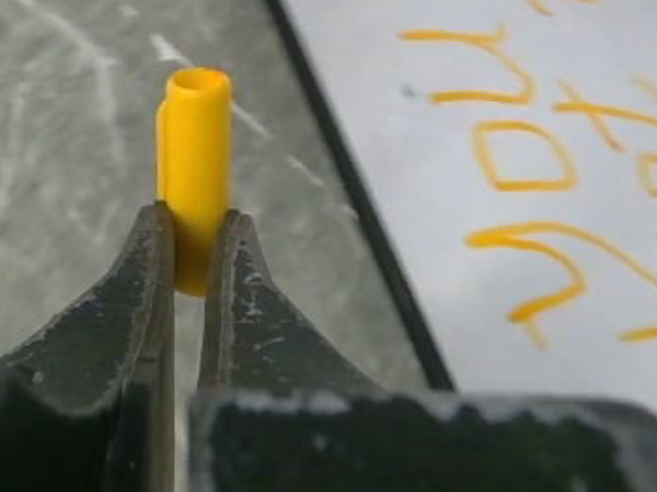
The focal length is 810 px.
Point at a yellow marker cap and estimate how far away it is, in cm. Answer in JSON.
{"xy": [194, 111], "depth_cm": 13.4}
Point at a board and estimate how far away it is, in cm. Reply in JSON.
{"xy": [648, 245], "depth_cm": 29.0}
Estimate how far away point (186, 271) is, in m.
0.11
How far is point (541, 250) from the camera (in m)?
0.27
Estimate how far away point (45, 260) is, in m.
0.45
